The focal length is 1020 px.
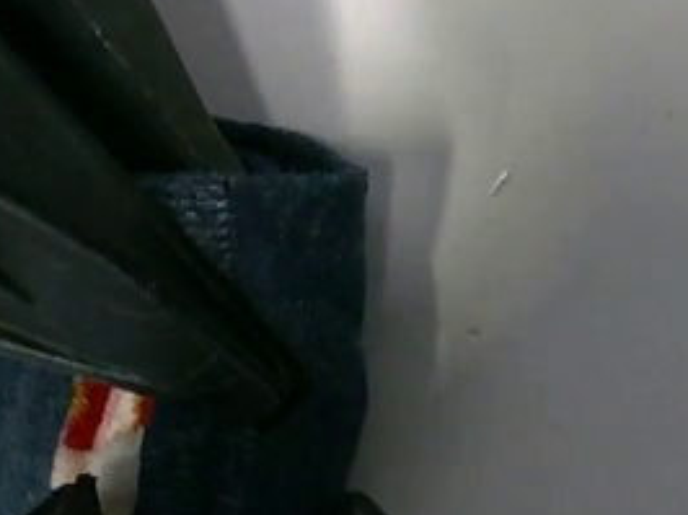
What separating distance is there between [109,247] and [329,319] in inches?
1.30

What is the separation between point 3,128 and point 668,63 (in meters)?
0.079

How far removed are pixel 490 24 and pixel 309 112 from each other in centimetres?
2.9

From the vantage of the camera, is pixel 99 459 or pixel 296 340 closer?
pixel 296 340

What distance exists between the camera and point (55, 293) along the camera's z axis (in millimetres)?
124

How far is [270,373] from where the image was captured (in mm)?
128

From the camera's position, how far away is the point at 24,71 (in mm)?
115

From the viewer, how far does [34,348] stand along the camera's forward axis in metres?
0.132

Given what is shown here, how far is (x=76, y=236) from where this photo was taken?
11.5 cm

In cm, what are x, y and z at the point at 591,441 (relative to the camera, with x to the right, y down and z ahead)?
(3.2, 2.4, 13.4)

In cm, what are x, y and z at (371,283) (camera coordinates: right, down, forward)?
(0.4, 0.4, 14.8)

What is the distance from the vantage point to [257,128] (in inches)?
6.09

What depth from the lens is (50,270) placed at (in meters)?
0.121

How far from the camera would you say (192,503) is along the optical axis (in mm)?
136

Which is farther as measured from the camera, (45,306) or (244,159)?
(244,159)

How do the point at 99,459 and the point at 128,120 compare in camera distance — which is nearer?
the point at 128,120

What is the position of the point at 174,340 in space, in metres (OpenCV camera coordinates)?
(-0.021, 0.010, 0.124)

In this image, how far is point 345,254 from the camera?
13.7 centimetres

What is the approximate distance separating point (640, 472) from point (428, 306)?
0.036 meters

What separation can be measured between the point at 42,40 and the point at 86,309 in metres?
0.033

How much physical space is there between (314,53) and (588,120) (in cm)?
4.1
